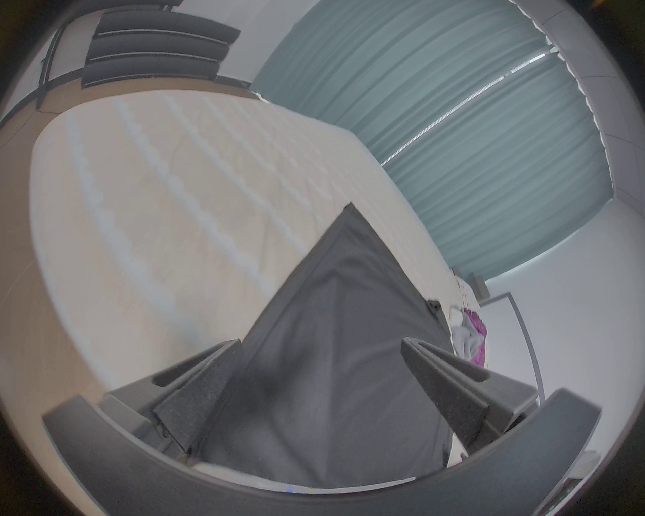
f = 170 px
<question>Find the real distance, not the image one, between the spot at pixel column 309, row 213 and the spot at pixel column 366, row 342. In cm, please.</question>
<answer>20.7 centimetres.</answer>
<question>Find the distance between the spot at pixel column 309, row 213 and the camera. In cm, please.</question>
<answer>27.0 centimetres.</answer>
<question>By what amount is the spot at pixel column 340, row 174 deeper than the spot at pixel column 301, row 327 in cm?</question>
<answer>28.7 centimetres.</answer>
